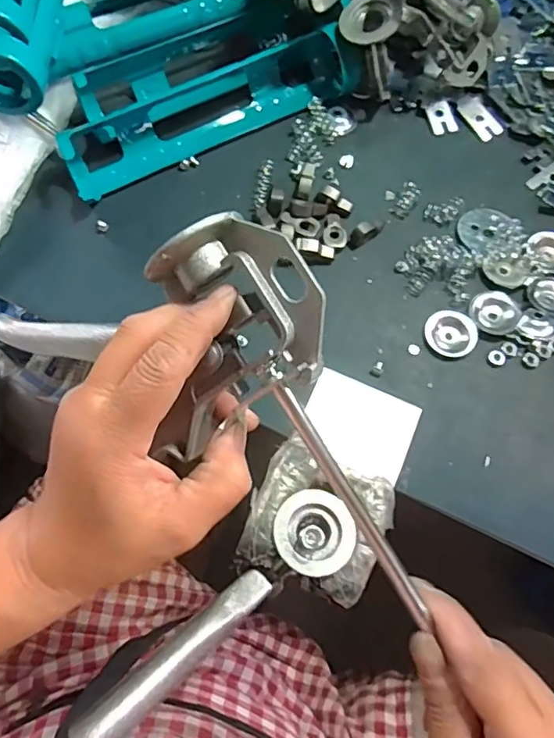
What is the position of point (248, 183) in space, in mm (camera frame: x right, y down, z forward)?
(-24, -151, 434)

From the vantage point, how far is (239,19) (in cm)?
45.6

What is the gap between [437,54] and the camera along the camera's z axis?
1.461ft

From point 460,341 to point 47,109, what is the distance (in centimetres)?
38.0

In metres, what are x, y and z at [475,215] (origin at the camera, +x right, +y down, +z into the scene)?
(0.154, -0.121, 0.429)

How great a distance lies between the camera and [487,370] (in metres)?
0.391

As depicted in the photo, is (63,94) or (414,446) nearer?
(414,446)

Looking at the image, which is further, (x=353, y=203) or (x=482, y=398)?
(x=353, y=203)

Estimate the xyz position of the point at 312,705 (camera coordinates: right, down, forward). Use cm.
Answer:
(3.2, 30.9, 52.6)

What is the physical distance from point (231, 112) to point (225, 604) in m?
0.376

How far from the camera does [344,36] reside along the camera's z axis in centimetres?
40.8

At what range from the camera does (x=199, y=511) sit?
22.0cm

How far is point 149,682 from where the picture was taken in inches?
10.76

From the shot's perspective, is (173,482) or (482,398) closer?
(173,482)

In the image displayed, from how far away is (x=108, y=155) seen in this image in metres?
0.435

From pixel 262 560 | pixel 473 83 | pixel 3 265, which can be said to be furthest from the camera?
pixel 473 83

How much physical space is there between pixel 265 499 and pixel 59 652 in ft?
0.813

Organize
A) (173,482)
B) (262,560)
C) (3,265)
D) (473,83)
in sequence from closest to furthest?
(173,482) → (262,560) → (3,265) → (473,83)

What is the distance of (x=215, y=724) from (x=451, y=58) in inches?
20.76

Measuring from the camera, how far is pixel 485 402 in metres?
0.385

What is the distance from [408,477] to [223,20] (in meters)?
0.401

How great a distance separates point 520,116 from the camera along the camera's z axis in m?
0.459

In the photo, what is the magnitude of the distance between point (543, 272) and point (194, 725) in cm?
39.0
